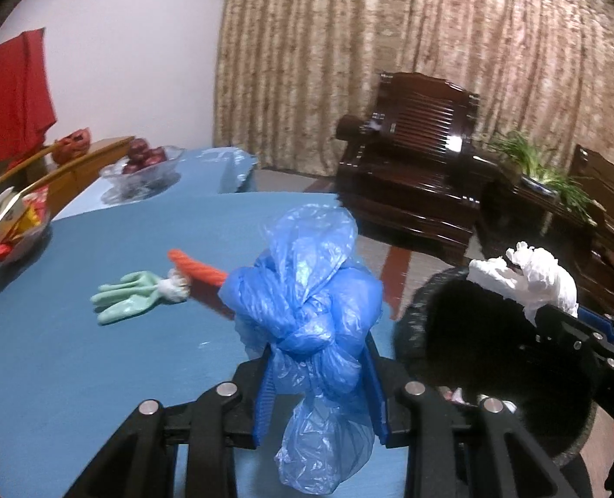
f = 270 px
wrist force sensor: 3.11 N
What is the depth value of the surface at (495, 90)? (Unit: mm) Roughly is fine. Answer in JSON.
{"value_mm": 1290}
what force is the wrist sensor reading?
3.11 N
Between the bin seen at (415, 322) and the wad seen at (533, 278), which is further from where the shot was taken? Answer in JSON.
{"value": "bin"}
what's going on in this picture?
a gripper is holding a knotted blue plastic bag over a blue-topped table, with a second gripper holding something white and crumpled near a black bin in a room with dark wooden chairs.
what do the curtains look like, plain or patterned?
patterned, in mottled beige and brown
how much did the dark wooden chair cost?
can't tell from a photo
